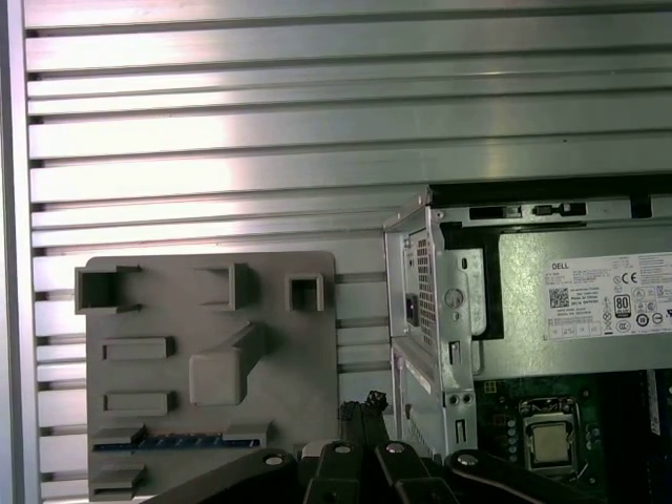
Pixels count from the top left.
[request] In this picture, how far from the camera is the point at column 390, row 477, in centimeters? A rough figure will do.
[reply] 10 centimeters.
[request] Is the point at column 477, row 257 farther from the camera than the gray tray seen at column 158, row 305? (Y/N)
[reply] N.
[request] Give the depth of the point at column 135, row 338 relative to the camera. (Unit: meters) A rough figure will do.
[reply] 0.36 meters.
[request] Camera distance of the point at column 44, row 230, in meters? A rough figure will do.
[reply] 0.37 meters.
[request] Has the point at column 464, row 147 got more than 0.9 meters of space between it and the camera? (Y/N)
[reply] N.
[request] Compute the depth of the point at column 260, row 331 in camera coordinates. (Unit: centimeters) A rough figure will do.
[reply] 36 centimeters.
